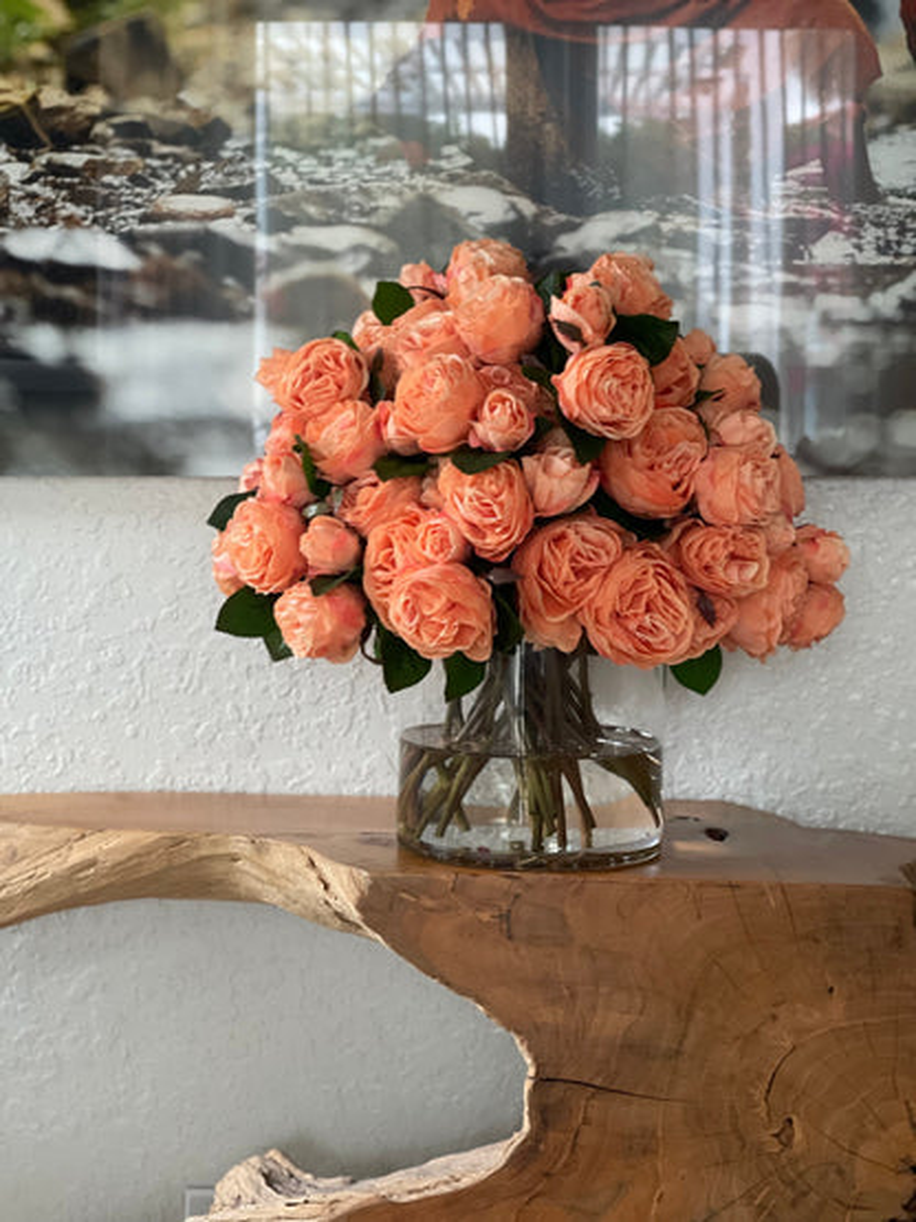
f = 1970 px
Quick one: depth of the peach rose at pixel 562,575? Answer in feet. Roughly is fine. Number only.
4
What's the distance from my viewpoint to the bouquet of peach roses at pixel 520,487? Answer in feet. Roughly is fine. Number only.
4
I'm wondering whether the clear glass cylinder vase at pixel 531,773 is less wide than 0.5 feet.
no
